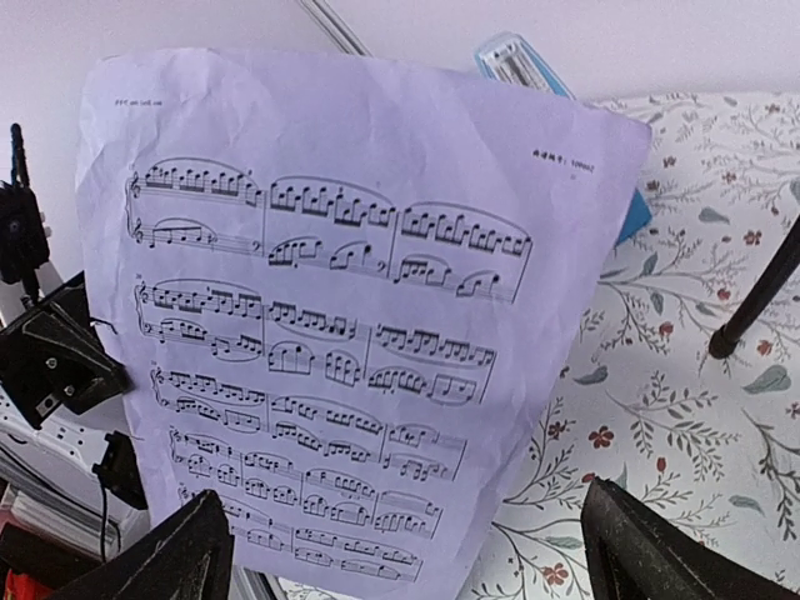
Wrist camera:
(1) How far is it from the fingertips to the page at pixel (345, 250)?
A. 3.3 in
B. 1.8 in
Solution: A
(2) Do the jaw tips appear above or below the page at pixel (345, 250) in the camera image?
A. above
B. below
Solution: B
